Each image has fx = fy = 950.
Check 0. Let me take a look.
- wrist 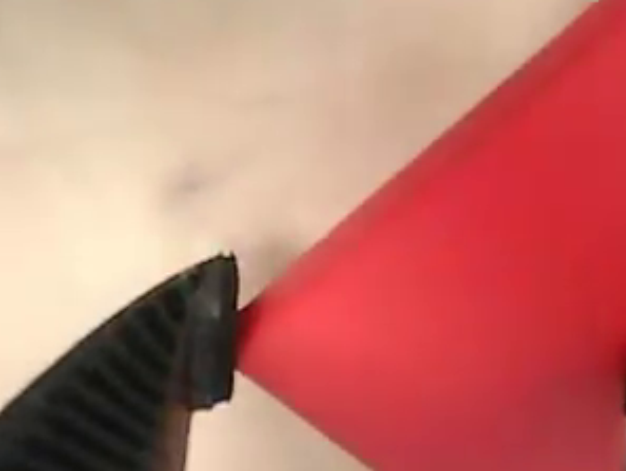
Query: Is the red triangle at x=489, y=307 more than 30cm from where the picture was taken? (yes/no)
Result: No.
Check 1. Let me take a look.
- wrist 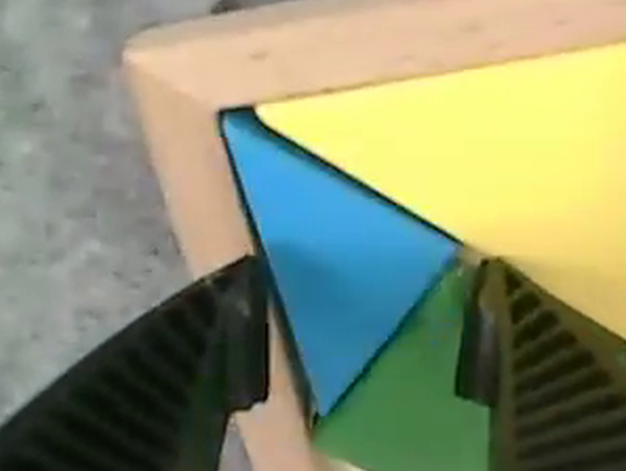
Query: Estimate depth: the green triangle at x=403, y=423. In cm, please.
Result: 14.8cm.
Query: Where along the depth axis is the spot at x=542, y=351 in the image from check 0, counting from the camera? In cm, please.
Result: 11.8cm.
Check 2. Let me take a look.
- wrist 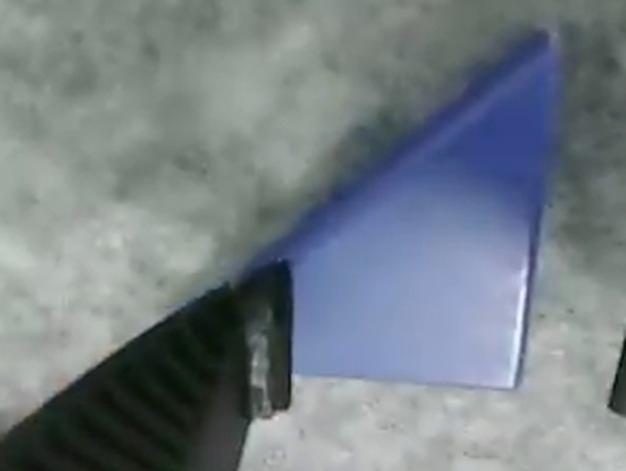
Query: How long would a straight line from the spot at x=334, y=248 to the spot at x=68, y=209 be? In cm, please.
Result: 3.6cm.
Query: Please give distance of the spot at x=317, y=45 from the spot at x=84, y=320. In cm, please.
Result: 5.5cm.
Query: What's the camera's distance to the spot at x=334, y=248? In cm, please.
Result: 12.0cm.
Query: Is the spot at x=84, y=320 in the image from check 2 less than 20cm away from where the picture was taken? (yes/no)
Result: Yes.
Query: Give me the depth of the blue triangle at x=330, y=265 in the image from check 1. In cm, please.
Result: 13.3cm.
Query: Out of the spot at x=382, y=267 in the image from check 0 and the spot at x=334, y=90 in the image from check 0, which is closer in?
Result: The spot at x=382, y=267 in the image from check 0.
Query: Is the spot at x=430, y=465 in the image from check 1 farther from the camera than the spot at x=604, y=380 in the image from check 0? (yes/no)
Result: Yes.
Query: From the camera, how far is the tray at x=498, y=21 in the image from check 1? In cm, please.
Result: 11.4cm.
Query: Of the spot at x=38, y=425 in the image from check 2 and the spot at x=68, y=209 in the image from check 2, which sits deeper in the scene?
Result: The spot at x=68, y=209 in the image from check 2.
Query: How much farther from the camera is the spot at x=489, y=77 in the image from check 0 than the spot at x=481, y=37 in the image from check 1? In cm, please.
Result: 3.2cm.
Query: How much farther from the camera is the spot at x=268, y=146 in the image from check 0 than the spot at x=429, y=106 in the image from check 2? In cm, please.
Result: 3.4cm.
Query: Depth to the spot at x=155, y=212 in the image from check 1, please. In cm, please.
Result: 14.0cm.
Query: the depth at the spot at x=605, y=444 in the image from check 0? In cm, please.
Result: 12.6cm.
